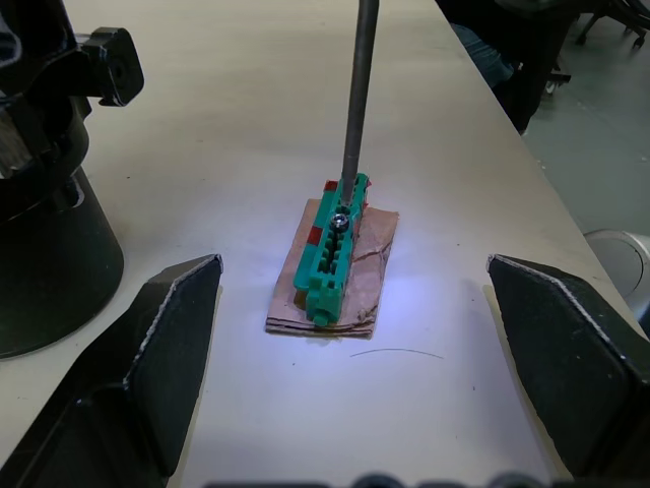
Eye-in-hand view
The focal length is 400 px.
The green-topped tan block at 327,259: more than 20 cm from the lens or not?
No
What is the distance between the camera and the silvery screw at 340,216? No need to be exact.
Approx. 10 cm
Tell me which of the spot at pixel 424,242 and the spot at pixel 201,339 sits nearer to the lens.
The spot at pixel 201,339
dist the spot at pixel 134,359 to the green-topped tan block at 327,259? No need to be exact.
Approx. 5 cm
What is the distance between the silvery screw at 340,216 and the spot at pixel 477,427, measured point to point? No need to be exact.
Approx. 6 cm
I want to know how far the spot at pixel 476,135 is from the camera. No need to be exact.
Approx. 16 cm
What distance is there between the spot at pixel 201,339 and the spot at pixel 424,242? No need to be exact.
Approx. 7 cm
